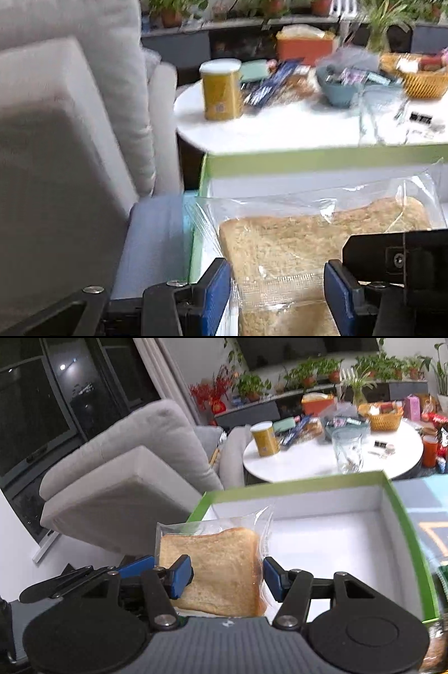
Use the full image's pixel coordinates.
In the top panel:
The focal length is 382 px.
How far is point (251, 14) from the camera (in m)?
2.160
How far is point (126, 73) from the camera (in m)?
0.389
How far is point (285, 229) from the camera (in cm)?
16.1
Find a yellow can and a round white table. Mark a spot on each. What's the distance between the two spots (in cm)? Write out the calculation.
Yellow can: pixel (220, 91), depth: about 76.0 cm
Round white table: pixel (301, 128), depth: about 75.3 cm
Gap in the image plane: about 18.3 cm
Depth gap = 76.0 - 75.3 = 0.7 cm
Straight-line distance = sqrt(gap in the image plane^2 + depth gap^2) = sqrt(18.3^2 + 0.7^2) = 18.3 cm
